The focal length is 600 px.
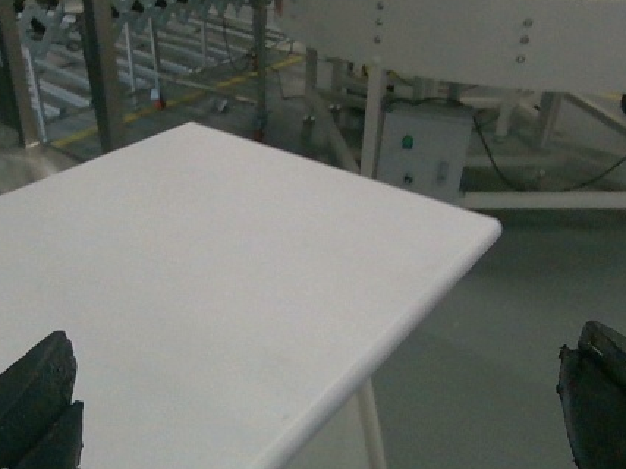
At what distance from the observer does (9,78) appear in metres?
1.360

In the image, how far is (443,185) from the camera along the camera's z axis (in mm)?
1810

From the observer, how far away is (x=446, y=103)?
1788 millimetres

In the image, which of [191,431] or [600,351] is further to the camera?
[191,431]

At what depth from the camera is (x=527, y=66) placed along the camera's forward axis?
152.2cm

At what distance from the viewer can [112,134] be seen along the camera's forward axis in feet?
3.892

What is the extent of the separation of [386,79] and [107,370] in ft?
4.618

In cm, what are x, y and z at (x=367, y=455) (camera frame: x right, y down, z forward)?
(7.3, 30.4, 82.7)

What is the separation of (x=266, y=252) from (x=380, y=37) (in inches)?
46.76

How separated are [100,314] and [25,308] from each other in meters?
0.070

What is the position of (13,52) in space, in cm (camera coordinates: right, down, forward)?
(-70.2, -43.0, 133.5)

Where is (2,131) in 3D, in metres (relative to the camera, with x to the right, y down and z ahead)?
(-0.813, -0.271, 1.492)

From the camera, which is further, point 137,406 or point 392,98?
point 392,98

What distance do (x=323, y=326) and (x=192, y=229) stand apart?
210mm

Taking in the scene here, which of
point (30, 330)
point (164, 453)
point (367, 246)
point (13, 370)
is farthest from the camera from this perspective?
point (367, 246)

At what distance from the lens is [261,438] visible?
402 mm

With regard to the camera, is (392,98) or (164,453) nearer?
(164,453)

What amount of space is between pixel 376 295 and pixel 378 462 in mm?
388

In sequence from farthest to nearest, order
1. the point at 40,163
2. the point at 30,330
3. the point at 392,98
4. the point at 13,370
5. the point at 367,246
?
the point at 392,98, the point at 40,163, the point at 367,246, the point at 30,330, the point at 13,370

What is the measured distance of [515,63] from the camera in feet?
4.997

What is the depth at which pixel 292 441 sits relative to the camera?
1.323 feet

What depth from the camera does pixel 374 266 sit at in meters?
0.587

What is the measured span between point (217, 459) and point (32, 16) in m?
1.623
